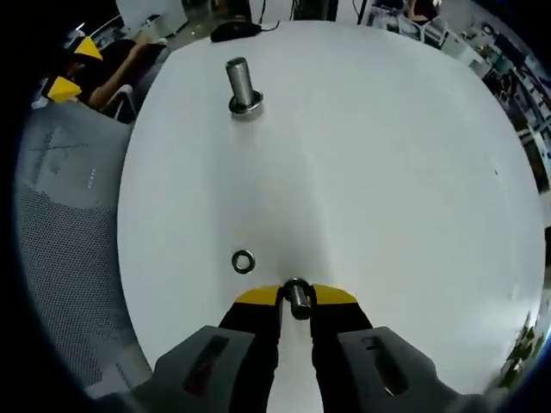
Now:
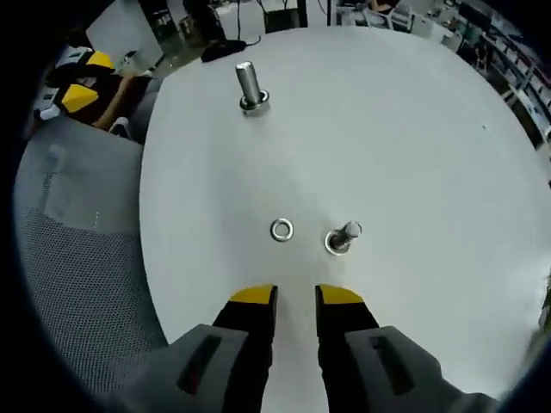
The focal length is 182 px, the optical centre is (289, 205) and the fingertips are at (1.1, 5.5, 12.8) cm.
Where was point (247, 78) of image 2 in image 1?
[238, 78]
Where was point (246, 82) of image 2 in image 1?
[237, 83]
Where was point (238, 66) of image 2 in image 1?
[230, 65]
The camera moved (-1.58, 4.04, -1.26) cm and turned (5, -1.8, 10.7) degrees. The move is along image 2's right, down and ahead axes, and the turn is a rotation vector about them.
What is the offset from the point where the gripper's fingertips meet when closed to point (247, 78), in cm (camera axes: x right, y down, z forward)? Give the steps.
In image 1: (238, 78)
Lens distortion: too large to triangulate
Depth by eye ≈ 15.1 cm
Right of the camera ≈ -4.3 cm
Down from the camera ≈ -13.1 cm
From the fingertips = (right, down, depth) - fingertips = (-4.3, -13.1, 15.1) - (1.1, 5.5, 12.8) = (-5.4, -18.6, 2.3) cm
If I closed now, would that point be between the fingertips? no
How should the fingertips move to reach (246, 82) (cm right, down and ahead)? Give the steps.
In image 1: (237, 83)
Lens distortion: too large to triangulate
Depth by eye ≈ 15.5 cm
Right of the camera ≈ -4.5 cm
Down from the camera ≈ -13.0 cm
From the fingertips = (right, down, depth) - fingertips = (-4.5, -13.0, 15.5) - (1.1, 5.5, 12.8) = (-5.6, -18.5, 2.7) cm
If I closed now, would that point be between the fingertips? no
